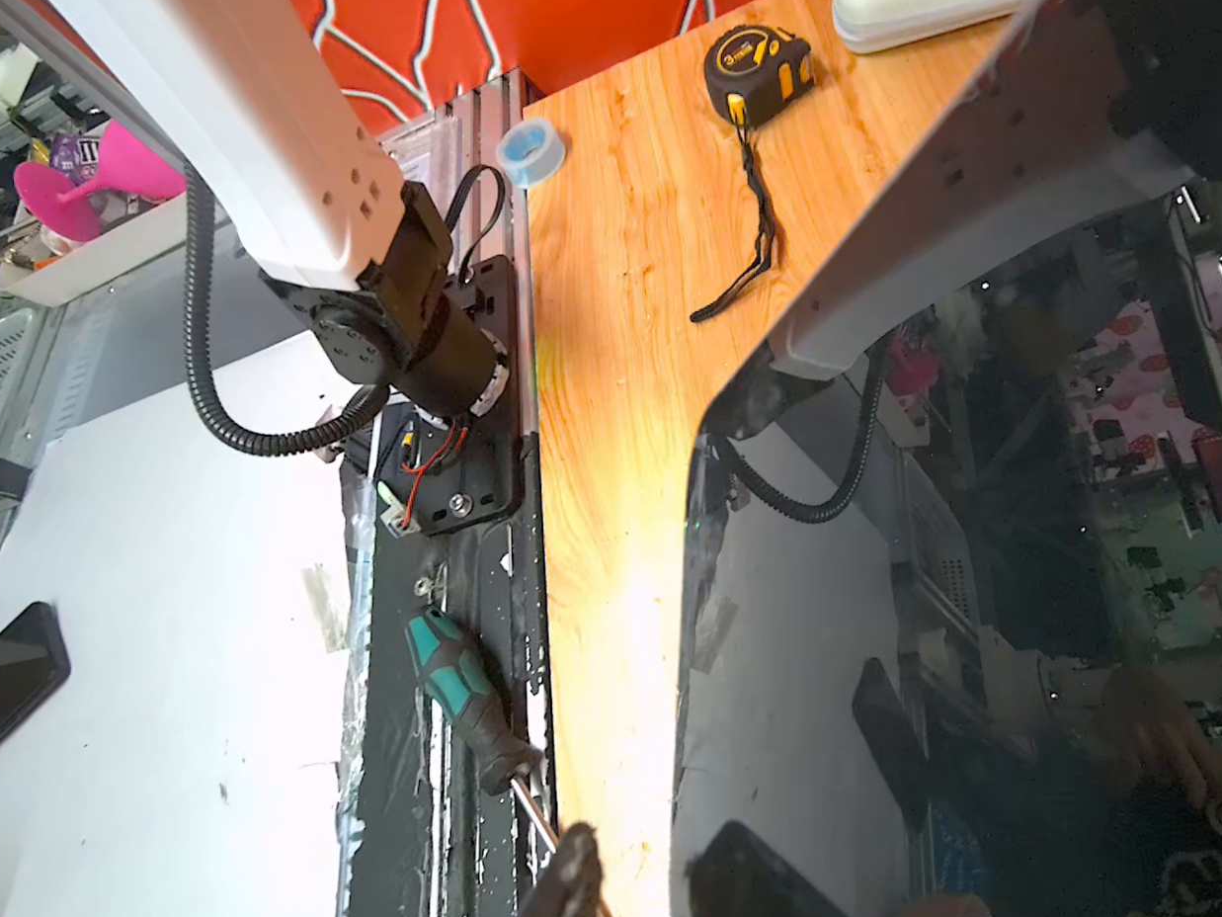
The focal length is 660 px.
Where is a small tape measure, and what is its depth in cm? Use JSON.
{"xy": [757, 66], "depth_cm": 45.0}
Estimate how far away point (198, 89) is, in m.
0.245
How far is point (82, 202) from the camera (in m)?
0.672
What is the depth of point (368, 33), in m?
0.564
